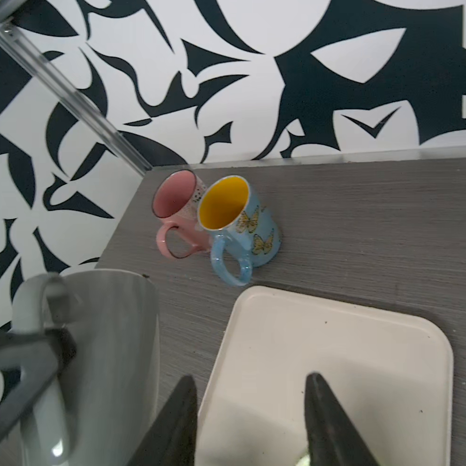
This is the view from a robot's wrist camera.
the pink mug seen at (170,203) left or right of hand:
left
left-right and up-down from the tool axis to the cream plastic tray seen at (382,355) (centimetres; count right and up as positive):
[13.8, -20.4]
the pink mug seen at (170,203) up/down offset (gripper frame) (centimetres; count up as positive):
-13.8
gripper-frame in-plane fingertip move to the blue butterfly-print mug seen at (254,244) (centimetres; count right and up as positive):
[-0.5, -15.4]
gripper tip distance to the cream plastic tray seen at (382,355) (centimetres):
30.6
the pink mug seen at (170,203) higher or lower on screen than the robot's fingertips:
higher
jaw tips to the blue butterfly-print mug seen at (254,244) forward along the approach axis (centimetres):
31.2
